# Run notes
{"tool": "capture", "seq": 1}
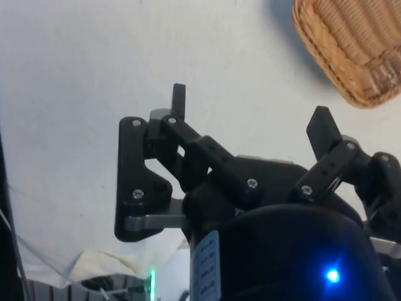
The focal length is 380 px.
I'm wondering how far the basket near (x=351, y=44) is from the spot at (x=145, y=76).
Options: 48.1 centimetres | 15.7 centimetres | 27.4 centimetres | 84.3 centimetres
27.4 centimetres
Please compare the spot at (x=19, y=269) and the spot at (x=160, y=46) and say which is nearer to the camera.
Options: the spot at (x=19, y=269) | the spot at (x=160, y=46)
the spot at (x=160, y=46)
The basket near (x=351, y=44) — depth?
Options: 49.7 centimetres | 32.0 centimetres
49.7 centimetres
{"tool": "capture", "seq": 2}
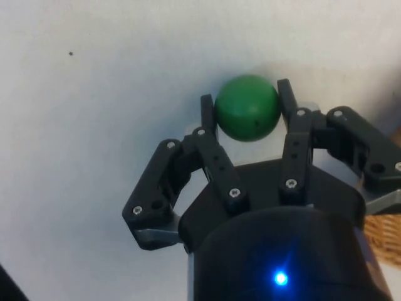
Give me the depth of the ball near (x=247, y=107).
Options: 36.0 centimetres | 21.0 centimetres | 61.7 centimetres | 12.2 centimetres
21.0 centimetres
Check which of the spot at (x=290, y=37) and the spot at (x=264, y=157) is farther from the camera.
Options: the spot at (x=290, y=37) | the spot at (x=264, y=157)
the spot at (x=264, y=157)
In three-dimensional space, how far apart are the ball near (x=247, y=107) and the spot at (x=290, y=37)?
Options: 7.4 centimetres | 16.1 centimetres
7.4 centimetres
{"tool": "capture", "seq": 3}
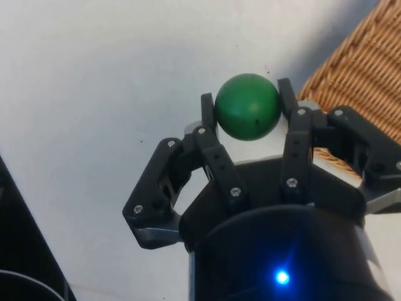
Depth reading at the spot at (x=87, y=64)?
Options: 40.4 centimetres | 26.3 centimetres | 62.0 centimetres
40.4 centimetres
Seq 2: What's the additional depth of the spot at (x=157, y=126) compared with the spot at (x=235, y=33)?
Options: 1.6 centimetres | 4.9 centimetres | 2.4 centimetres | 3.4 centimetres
4.9 centimetres
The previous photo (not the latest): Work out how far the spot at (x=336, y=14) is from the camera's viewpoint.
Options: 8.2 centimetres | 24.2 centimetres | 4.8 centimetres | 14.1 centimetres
24.2 centimetres
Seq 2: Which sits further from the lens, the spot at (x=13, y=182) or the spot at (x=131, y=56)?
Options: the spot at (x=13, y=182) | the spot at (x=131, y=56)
the spot at (x=13, y=182)
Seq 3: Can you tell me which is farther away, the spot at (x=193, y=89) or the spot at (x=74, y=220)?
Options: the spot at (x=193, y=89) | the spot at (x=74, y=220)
the spot at (x=74, y=220)
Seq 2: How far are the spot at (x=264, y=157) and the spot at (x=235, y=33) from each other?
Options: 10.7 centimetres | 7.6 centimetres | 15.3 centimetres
10.7 centimetres
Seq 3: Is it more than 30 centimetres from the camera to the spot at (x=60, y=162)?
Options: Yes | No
Yes
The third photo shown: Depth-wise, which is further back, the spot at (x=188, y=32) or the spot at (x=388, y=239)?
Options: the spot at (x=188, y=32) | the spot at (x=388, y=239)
the spot at (x=388, y=239)
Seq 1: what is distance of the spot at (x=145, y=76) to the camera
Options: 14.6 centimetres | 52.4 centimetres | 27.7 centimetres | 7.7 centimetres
52.4 centimetres
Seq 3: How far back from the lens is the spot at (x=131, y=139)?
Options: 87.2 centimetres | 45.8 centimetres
45.8 centimetres
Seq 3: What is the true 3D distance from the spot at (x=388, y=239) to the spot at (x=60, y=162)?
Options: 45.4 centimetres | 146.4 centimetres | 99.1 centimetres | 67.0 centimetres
45.4 centimetres
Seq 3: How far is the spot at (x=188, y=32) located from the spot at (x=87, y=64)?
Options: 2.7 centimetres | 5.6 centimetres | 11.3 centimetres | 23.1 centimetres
11.3 centimetres
